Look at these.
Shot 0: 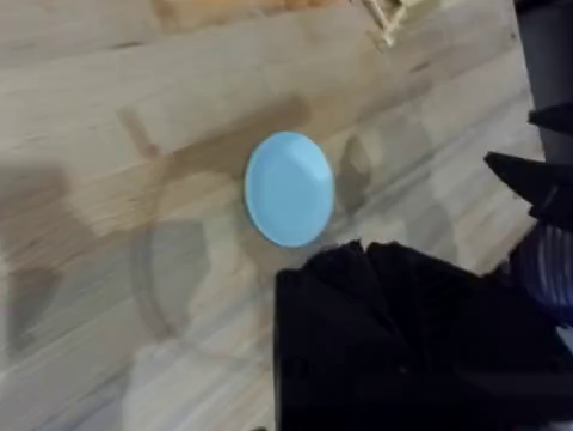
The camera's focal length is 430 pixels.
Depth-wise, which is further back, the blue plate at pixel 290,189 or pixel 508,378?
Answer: The blue plate at pixel 290,189
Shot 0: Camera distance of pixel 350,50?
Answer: 511 millimeters
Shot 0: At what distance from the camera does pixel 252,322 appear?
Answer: 407 millimeters
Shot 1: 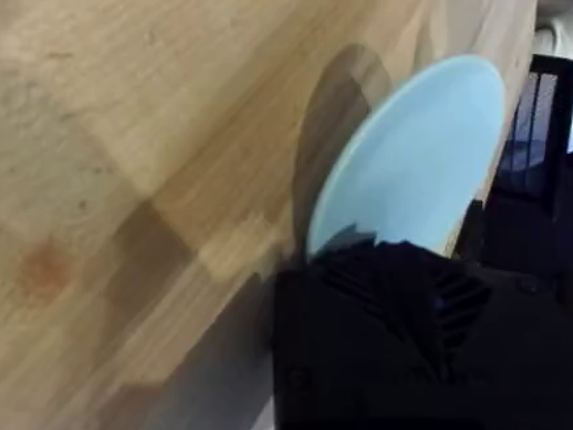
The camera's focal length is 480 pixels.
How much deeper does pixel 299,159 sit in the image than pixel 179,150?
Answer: 53 millimeters
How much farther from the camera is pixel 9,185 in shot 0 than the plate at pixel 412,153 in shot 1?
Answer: 96 millimeters
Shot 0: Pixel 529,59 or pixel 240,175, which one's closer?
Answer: Pixel 240,175
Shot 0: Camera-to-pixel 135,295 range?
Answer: 336 millimeters
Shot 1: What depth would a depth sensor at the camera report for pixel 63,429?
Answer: 98 millimeters
